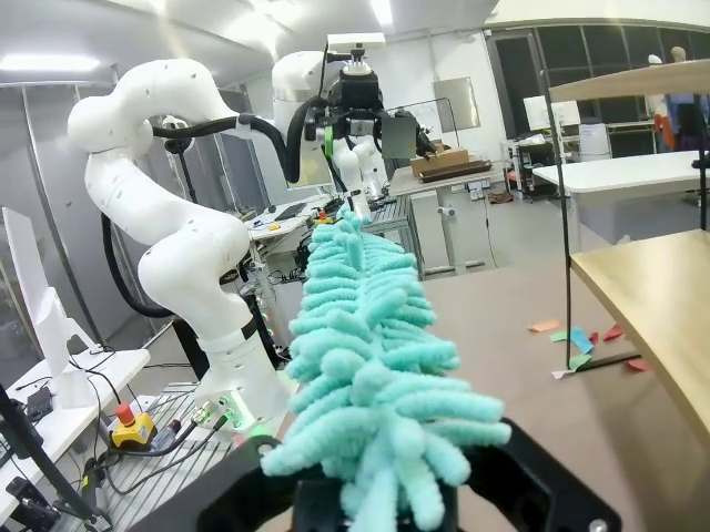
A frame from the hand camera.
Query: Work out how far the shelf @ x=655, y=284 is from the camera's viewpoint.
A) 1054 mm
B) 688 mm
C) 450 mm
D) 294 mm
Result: D) 294 mm
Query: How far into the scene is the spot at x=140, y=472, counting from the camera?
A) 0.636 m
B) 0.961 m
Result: A) 0.636 m
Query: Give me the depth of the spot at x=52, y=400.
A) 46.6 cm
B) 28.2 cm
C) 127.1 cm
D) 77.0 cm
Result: D) 77.0 cm
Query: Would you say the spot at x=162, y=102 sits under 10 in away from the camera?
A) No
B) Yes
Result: A) No
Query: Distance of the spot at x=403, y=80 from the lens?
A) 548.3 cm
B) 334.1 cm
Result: A) 548.3 cm
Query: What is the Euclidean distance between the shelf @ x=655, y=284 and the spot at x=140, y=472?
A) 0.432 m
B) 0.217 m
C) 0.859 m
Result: C) 0.859 m
